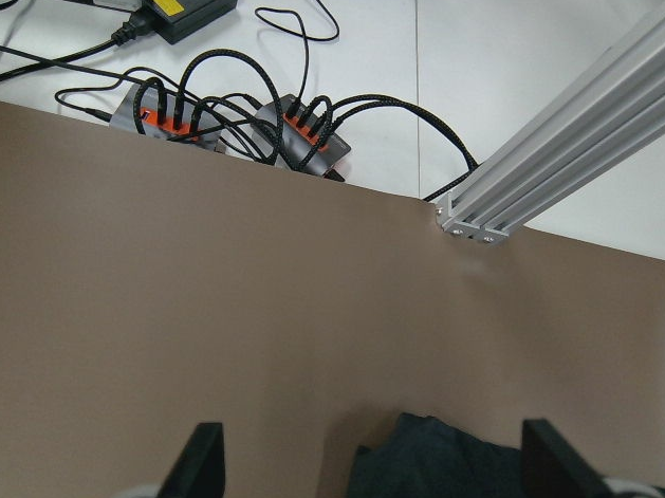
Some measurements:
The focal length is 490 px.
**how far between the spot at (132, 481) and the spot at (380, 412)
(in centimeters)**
17.3 centimeters

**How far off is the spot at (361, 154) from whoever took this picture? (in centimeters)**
56.0 centimeters, roughly.

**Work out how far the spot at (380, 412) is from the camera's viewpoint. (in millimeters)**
I'd say 367 millimeters.

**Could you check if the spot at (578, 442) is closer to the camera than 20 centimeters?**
no

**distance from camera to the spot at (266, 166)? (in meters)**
That's 0.418 meters.

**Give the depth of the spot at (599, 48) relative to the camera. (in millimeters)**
839 millimeters or so.

